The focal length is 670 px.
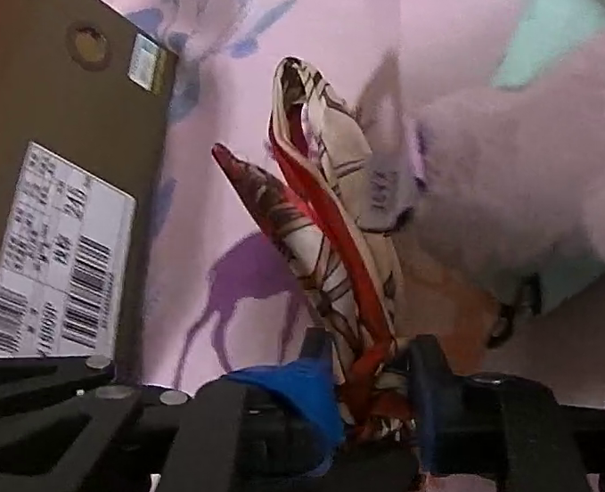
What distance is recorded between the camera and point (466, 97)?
130 millimetres

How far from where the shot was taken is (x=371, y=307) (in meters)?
0.150

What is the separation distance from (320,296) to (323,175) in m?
0.031

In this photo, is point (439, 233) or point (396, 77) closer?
point (439, 233)

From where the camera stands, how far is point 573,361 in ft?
0.498

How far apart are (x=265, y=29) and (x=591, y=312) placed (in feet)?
0.658

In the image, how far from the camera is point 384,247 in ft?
0.521

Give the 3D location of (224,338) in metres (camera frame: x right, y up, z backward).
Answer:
(-0.029, -0.034, -0.241)

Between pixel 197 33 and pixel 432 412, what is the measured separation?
277 millimetres

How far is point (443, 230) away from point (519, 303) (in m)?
0.038

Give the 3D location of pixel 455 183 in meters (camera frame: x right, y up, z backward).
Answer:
(0.029, 0.012, -0.122)

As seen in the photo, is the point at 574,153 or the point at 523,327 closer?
the point at 574,153

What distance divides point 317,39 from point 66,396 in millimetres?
174

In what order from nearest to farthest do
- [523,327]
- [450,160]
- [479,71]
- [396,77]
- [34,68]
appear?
[450,160] < [523,327] < [479,71] < [396,77] < [34,68]

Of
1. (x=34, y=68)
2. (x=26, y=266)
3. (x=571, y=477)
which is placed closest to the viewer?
(x=571, y=477)

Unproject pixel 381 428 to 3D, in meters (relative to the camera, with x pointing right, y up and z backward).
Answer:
(0.016, -0.039, -0.137)

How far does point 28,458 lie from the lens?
8.5cm

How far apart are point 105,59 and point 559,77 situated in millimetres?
243

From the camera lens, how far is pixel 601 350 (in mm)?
147

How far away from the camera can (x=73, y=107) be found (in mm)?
278

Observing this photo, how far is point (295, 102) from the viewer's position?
17.4 cm

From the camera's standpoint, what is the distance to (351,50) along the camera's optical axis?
0.246 metres

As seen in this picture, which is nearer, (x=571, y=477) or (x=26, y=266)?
(x=571, y=477)
